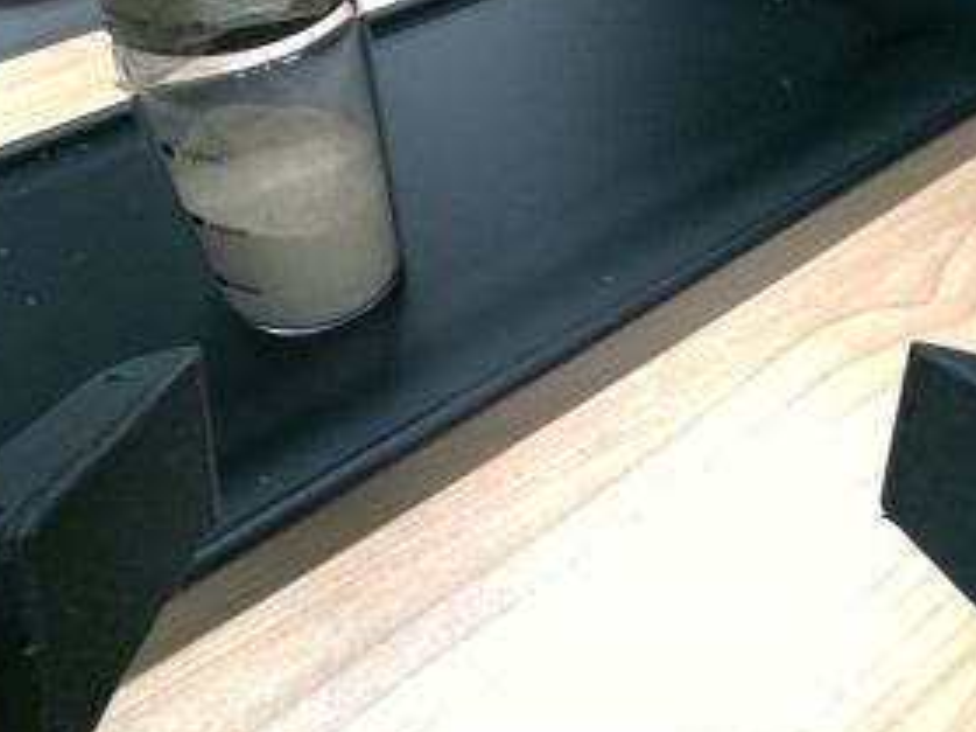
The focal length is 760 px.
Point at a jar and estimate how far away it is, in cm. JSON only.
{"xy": [236, 26], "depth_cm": 14.8}
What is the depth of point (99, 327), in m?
0.22
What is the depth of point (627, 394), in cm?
21.3
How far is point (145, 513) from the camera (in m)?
0.08
